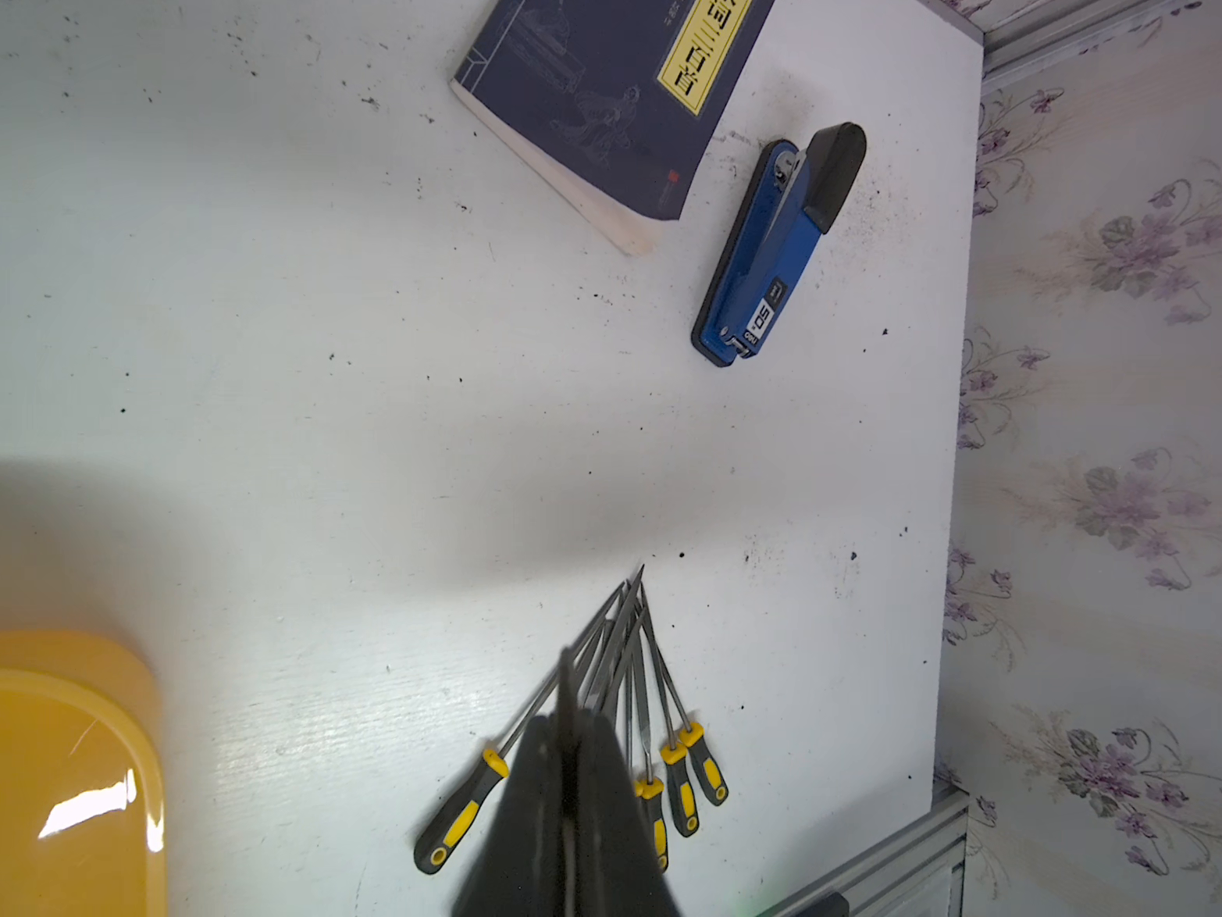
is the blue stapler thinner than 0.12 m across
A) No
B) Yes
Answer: B)
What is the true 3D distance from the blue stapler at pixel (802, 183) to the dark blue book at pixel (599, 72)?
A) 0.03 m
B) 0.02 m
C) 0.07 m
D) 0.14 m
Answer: D)
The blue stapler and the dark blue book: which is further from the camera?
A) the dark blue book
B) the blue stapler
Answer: B)
